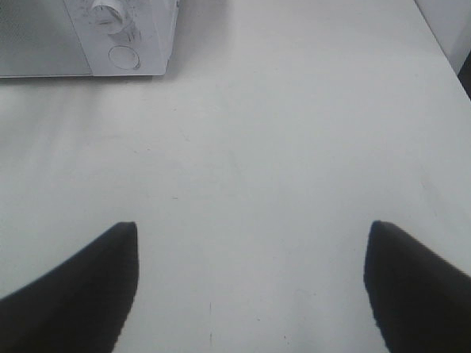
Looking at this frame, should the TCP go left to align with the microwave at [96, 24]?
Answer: Yes
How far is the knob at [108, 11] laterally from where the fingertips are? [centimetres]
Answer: Estimate: 14.6 centimetres to the left.
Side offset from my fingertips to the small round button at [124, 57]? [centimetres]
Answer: It comes to 15.1 centimetres to the left.
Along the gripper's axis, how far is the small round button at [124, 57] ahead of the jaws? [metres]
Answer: That'd be 0.398 metres.
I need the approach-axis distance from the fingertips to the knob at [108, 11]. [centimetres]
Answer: It's 34.7 centimetres.
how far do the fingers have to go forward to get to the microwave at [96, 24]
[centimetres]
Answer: Roughly 35.5 centimetres ahead of the tips.
